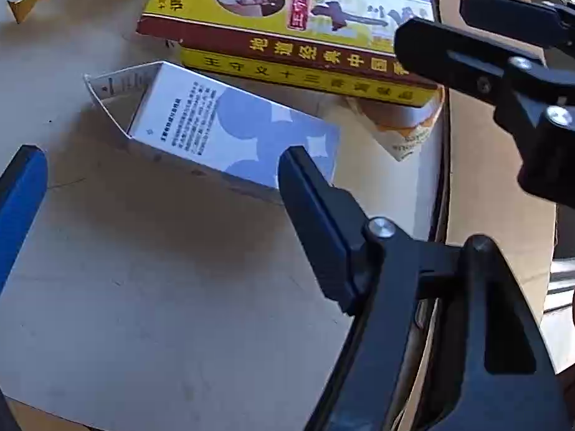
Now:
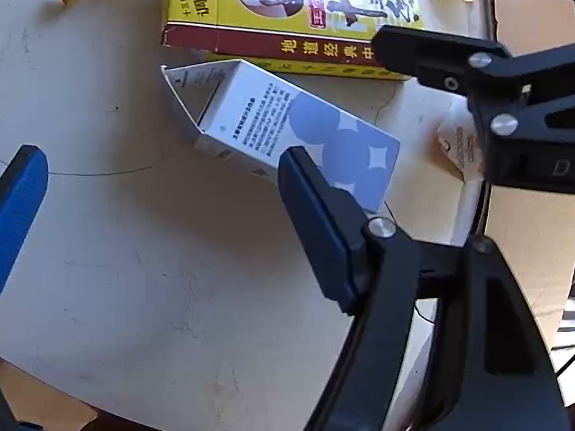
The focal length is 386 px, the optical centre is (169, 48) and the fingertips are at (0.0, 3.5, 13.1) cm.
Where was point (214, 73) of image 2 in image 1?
[139, 77]
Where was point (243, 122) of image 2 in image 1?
[170, 123]
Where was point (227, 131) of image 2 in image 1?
[154, 134]
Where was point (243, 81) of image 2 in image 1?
[167, 83]
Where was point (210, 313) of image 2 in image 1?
[169, 317]
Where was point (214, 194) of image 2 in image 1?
[154, 198]
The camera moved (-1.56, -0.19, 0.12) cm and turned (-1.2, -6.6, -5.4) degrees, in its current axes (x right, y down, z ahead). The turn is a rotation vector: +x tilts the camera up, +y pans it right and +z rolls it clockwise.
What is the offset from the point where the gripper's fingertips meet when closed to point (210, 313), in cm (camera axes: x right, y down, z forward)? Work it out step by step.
Same point in image 1: (169, 317)
Lens distortion: too large to triangulate
Estimated depth ≈ 15.4 cm
Right of the camera ≈ 2.0 cm
Down from the camera ≈ 12.9 cm
Offset = (right, down, depth) − fingertips = (2.0, 12.9, 15.4) − (0.0, 3.5, 13.1) = (2.0, 9.4, 2.3) cm
Between the fingers? no
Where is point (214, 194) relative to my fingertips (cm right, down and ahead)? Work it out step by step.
Same point in image 1: (154, 198)
Lens distortion: too large to triangulate
Estimated depth ≈ 17.7 cm
Right of the camera ≈ 2.2 cm
Down from the camera ≈ 7.1 cm
Offset = (right, down, depth) − fingertips = (2.2, 7.1, 17.7) − (0.0, 3.5, 13.1) = (2.2, 3.6, 4.6) cm
Between the fingers? no
